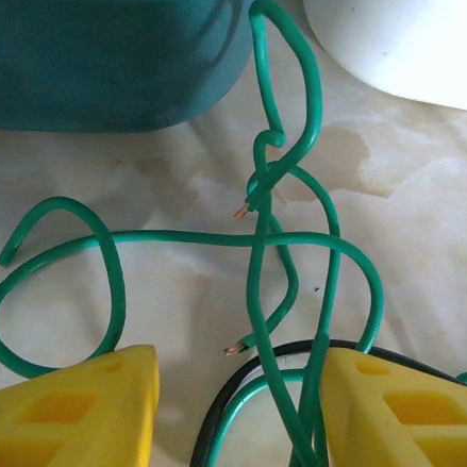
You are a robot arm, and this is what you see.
Question: What lateral correction lines the TCP up with the teal bin at x=63, y=53?
Options: right by 3.6 centimetres | left by 3.6 centimetres
Answer: left by 3.6 centimetres

Question: Give the along-axis distance from the fingertip plane to the teal bin at x=63, y=53. [centimetres]
Answer: 2.1 centimetres

Question: Along the gripper's own up/down axis, how far is the teal bin at x=63, y=53 from the gripper's pointing line?
Options: down by 6.4 centimetres | up by 6.4 centimetres
Answer: up by 6.4 centimetres

